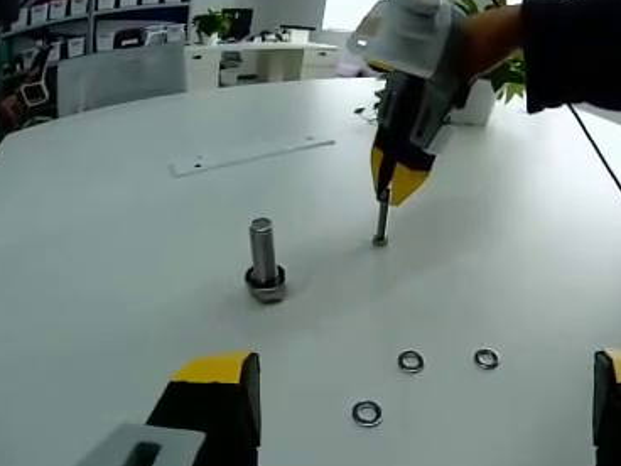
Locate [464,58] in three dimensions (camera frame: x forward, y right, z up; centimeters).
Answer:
(23.8, 11.5, 13.9)

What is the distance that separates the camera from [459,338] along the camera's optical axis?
0.25 meters

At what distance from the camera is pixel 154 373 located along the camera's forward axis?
223 mm

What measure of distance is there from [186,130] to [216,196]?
0.974ft

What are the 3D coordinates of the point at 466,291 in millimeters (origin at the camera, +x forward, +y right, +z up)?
(298, 138, -55)

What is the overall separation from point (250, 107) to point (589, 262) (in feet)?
2.52

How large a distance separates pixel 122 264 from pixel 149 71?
0.80 metres

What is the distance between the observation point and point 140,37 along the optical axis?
10.454 feet

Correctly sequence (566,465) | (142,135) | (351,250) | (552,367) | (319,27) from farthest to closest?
(319,27) → (142,135) → (351,250) → (552,367) → (566,465)

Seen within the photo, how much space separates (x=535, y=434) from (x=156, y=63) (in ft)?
3.66

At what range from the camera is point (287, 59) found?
2.87 metres

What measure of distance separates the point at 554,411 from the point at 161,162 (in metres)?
0.58

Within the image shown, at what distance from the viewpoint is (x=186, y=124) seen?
695 mm

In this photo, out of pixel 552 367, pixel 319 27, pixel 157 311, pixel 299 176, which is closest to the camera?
pixel 552 367

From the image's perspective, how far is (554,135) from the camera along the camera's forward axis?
823 millimetres

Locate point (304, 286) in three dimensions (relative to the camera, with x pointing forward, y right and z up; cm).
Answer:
(30.8, -0.6, -4.6)

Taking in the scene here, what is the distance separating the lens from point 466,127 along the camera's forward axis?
2.583ft

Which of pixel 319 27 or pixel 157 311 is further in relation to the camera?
pixel 319 27

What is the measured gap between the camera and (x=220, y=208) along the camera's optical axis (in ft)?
1.36

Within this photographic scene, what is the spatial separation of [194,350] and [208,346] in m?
0.01

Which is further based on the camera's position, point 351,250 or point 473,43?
point 351,250

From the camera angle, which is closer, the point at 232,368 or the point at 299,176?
the point at 232,368

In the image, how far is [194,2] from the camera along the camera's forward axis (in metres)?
3.58
